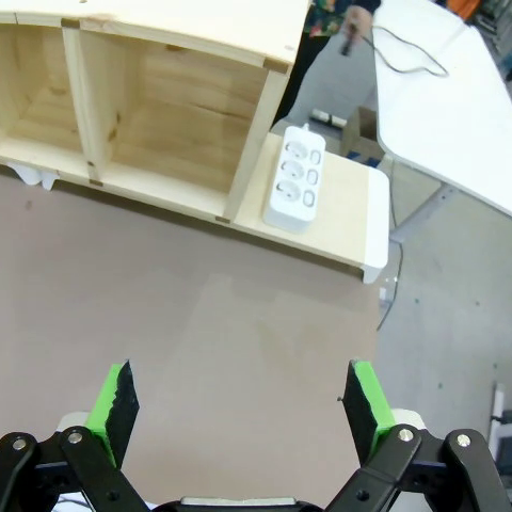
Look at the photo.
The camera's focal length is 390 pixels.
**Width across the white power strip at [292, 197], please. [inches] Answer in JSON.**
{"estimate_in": 2.7}

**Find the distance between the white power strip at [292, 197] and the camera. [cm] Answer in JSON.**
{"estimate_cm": 53.5}

